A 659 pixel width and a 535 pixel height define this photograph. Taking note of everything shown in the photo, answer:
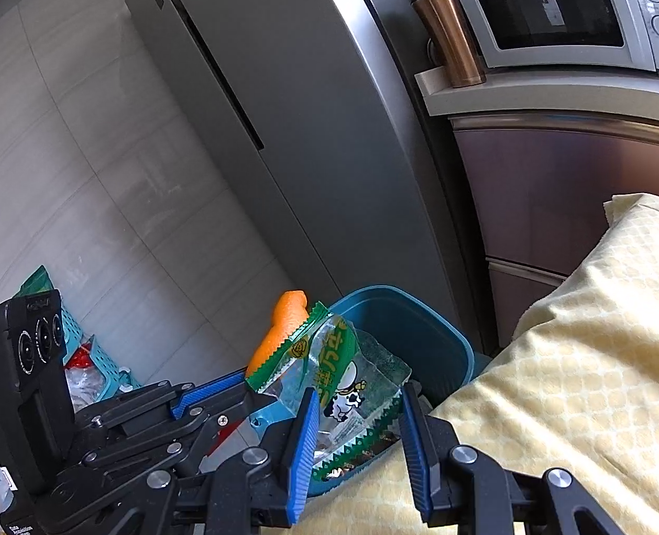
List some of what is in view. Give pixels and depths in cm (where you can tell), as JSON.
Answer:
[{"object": "peel", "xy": [282, 332]}, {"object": "teal basket", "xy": [96, 353], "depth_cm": 92.9}]

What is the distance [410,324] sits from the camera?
32.1 centimetres

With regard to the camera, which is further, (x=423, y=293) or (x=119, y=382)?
(x=119, y=382)

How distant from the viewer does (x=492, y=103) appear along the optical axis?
0.414 metres

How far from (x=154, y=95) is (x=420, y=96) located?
3.506 ft

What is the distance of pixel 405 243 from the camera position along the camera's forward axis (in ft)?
2.260

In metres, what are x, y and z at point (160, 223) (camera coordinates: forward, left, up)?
(1.157, 0.677, 0.198)

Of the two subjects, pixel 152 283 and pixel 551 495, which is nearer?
pixel 551 495

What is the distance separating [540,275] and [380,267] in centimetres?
41.2

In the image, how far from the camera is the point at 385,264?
80.9 cm

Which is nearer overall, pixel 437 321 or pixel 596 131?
pixel 437 321

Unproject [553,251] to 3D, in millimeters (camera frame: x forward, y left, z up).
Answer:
(494, -413, 46)

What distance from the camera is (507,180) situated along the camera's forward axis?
489 millimetres

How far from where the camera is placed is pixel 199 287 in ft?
4.269

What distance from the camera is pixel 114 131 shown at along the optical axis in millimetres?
970

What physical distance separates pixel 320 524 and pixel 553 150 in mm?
534

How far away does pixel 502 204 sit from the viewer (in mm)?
532

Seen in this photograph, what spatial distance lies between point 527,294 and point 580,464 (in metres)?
0.608
